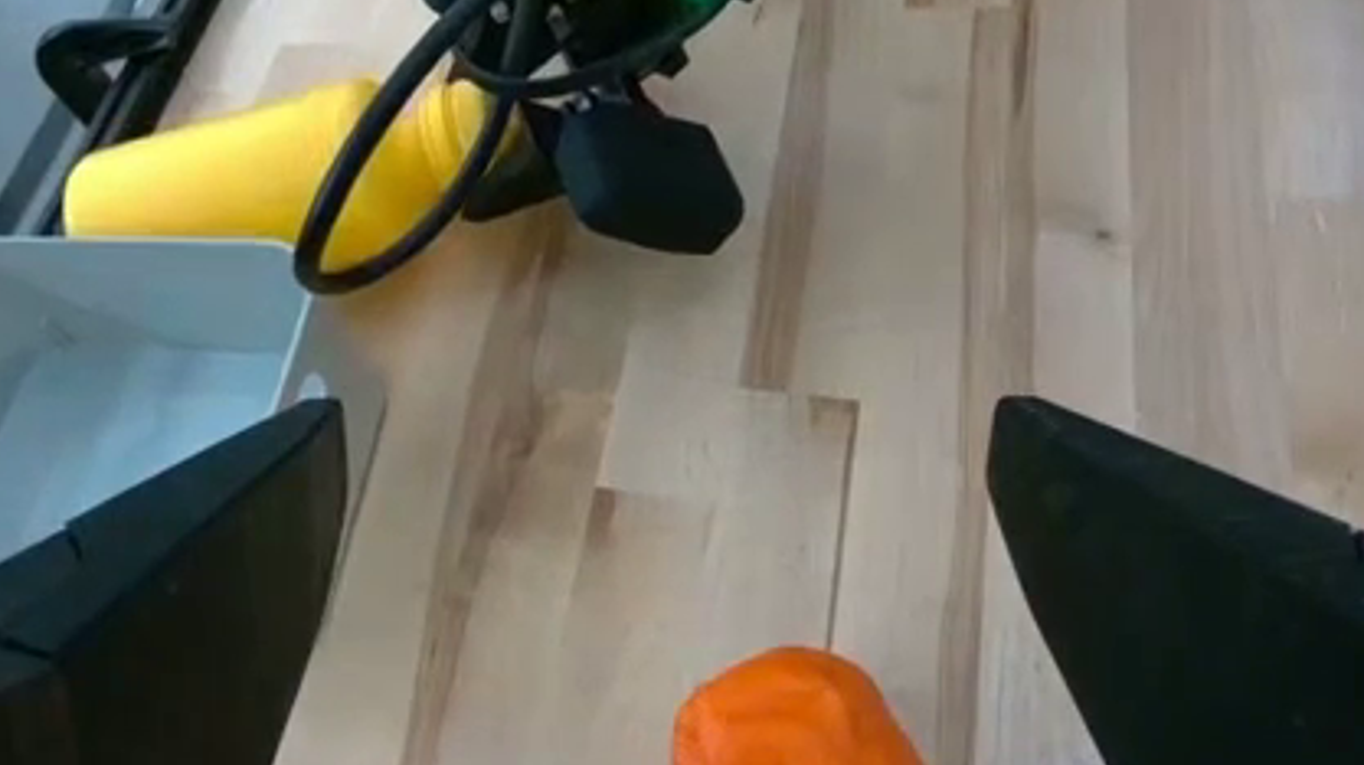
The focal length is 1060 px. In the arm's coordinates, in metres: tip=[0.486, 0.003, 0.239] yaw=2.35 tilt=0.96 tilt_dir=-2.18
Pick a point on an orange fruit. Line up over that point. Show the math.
Orange fruit: at (806, 743)
Where the gripper would land: (812, 737)
Offset right in the image ≈ -0.002 m
Offset up in the image ≈ -0.001 m
Image right, in the arm's axes = (cos(yaw), sin(yaw)) = (cos(2.35), sin(2.35)) = (-0.703, 0.711)
Image up, in the arm's axes = (-sin(yaw), cos(yaw)) = (-0.711, -0.703)
Move = offset right × image right + offset up × image up = -0.002 × (-0.703, 0.711) + (-0.001) × (-0.711, -0.703) = (0.002, -0.001) m
Target = tip + move = (0.486, 0.003) + (0.002, -0.001) = (0.488, 0.002) m
Distance to move = √(0.002² + (-0.001)²) = 0.002 m
Lined up before moving (within 0.02 m)? 0.002 < 0.02, so yes
